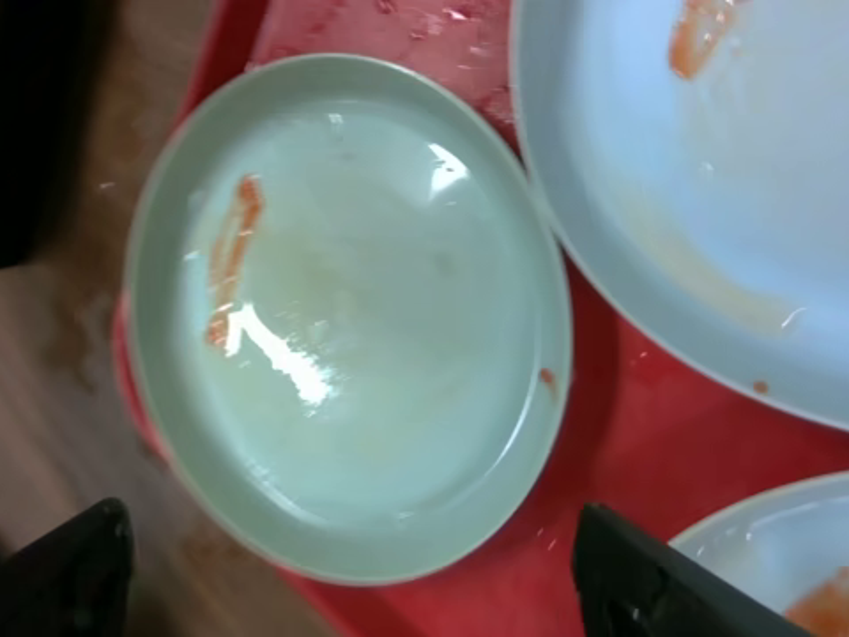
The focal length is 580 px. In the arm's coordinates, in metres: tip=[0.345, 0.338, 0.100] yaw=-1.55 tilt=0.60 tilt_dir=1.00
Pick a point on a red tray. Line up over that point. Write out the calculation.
Red tray: at (673, 448)
Where the gripper would land: (515, 394)
Offset right in the image ≈ 0.046 m
Offset up in the image ≈ -0.011 m
Image right, in the arm's axes = (cos(yaw), sin(yaw)) = (cos(-1.55), sin(-1.55)) = (0.021, -1.000)
Image up, in the arm's axes = (-sin(yaw), cos(yaw)) = (1.000, 0.021)
Move = offset right × image right + offset up × image up = 0.046 × (0.021, -1.000) + (-0.011) × (1.000, 0.021) = (-0.010, -0.046) m
Goal = tip + move = (0.345, 0.338) + (-0.010, -0.046) = (0.335, 0.292) m
Length of the move = √((-0.010)² + (-0.046)²) = 0.047 m
Lined up before the move (within 0.02 m)? 0.047 ≥ 0.02, so no
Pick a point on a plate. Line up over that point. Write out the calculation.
Plate: at (351, 344)
Where the gripper would land: (515, 394)
Offset right in the image ≈ -0.063 m
Offset up in the image ≈ 0.011 m
Image right, in the arm's axes = (cos(yaw), sin(yaw)) = (cos(-1.55), sin(-1.55)) = (0.021, -1.000)
Image up, in the arm's axes = (-sin(yaw), cos(yaw)) = (1.000, 0.021)
Move = offset right × image right + offset up × image up = -0.063 × (0.021, -1.000) + 0.011 × (1.000, 0.021) = (0.010, 0.063) m
Goal = tip + move = (0.345, 0.338) + (0.010, 0.063) = (0.355, 0.401) m
Length of the move = √(0.010² + 0.063²) = 0.064 m
Lined up before the move (within 0.02 m)? 0.064 ≥ 0.02, so no
